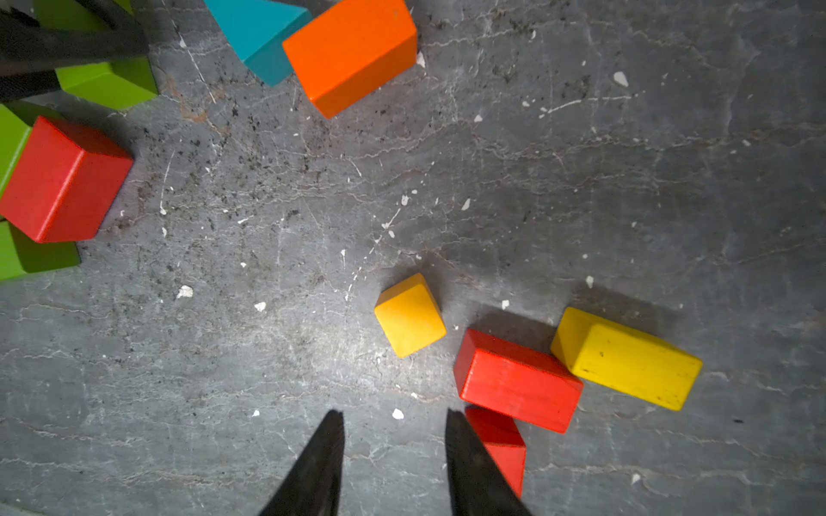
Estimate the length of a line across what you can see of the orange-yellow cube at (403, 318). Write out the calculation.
True size ≈ 3.1 cm
Opposite edges: (382, 329), (436, 302)
Size in pixels = sqrt((436 - 382)^2 + (329 - 302)^2) = 60 px
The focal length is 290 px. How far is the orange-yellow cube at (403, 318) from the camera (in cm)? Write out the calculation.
Distance = focal length * true size / size in pixels = 290 * 3.1 / 60 = 15.0 cm
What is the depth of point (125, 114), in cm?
17.7
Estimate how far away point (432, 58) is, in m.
0.161
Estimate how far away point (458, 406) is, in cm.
18.9
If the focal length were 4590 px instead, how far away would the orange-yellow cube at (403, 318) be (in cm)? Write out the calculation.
Distance = focal length * true size / size in pixels = 4590 * 3.1 / 60 = 237.2 cm
